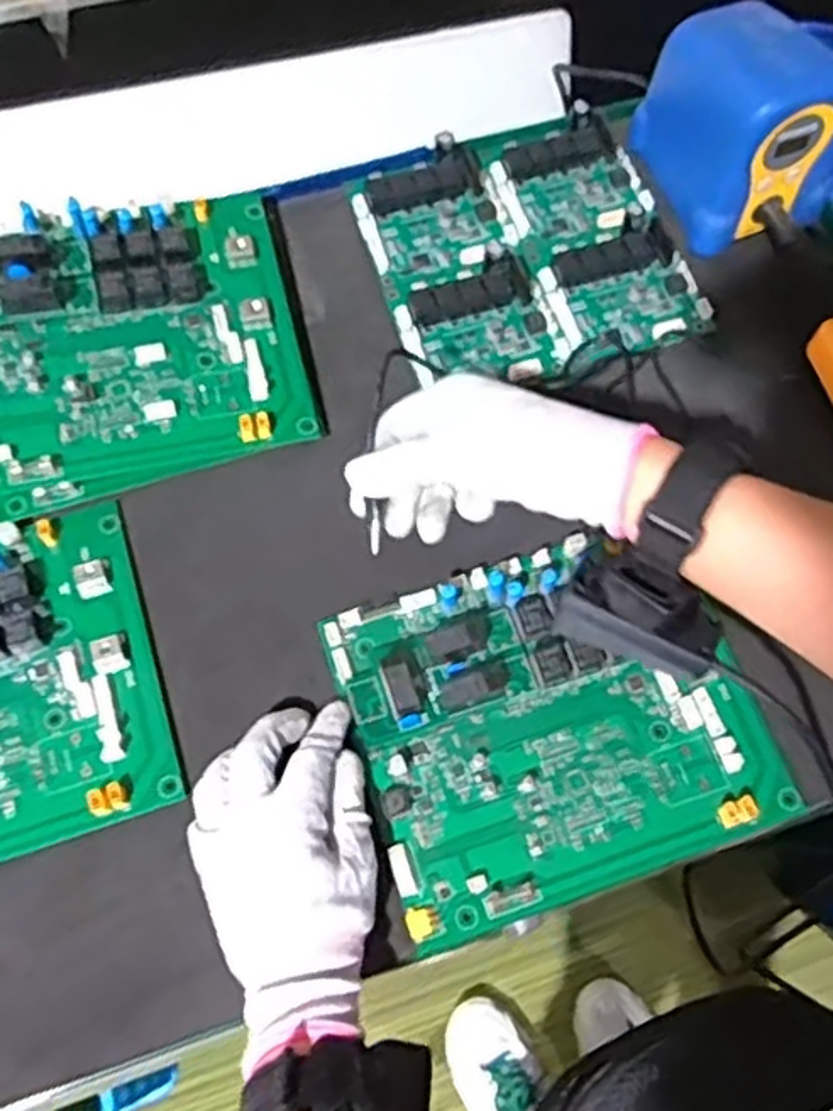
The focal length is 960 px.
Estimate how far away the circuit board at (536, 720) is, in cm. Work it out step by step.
Opposite edges: (387, 940), (800, 789)
True size ~ 22.1 cm
Apparent size = sqrt((800 - 387)**2 + (940 - 789)**2) = 440 px
Depth = focal length * true size / apparent size = 960 * 22.1 / 440 = 48.2 cm
